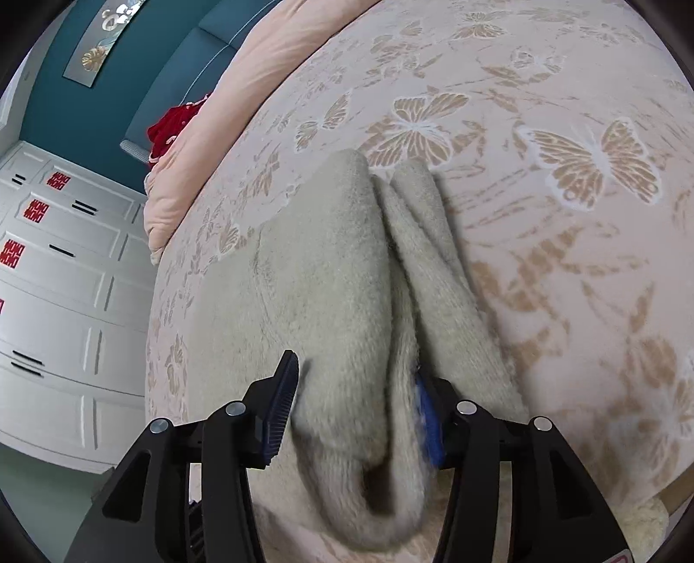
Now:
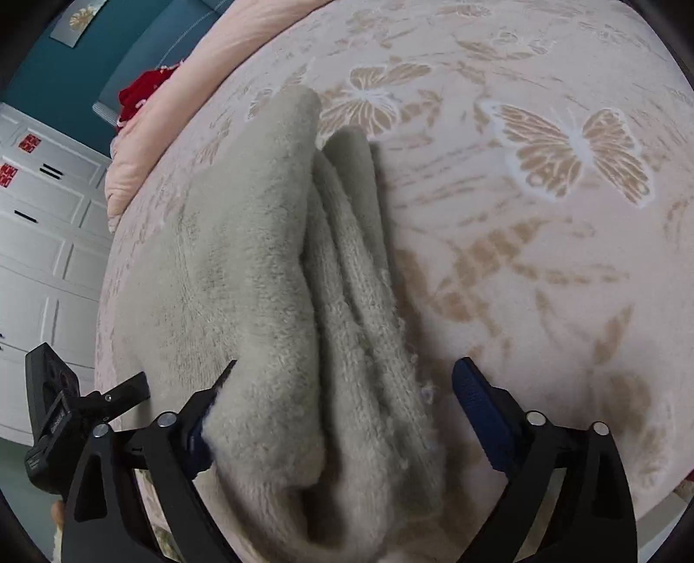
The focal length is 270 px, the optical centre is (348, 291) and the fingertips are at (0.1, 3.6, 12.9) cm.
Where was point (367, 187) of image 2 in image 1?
[438, 213]
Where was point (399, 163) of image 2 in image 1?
[462, 191]
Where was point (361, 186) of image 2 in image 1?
[433, 213]
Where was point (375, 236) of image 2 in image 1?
[451, 253]
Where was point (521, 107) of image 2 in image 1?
[550, 130]
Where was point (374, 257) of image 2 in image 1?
[453, 269]
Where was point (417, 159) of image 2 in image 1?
[476, 186]
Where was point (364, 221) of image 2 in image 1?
[440, 242]
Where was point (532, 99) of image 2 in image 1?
[557, 121]
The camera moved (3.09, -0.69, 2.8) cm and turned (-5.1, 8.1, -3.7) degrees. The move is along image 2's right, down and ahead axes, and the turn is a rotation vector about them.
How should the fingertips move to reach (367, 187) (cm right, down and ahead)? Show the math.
Match in image 1: (438, 213)
Lens distortion: too large to triangulate
Depth: about 13.7 cm
Right of the camera: about 1.0 cm
Down from the camera: about -5.6 cm
Offset = (right, down, depth) - fingertips = (1.0, -5.6, 13.7) - (0.1, 3.6, 12.9) = (0.9, -9.2, 0.8) cm
Between the fingers? no
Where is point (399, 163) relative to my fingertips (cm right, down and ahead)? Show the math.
Match in image 1: (462, 191)
Lens distortion: too large to triangulate
Depth: about 14.7 cm
Right of the camera: about 3.1 cm
Down from the camera: about -7.7 cm
Offset = (right, down, depth) - fingertips = (3.1, -7.7, 14.7) - (0.1, 3.6, 12.9) = (3.0, -11.3, 1.8) cm
Between the fingers? no
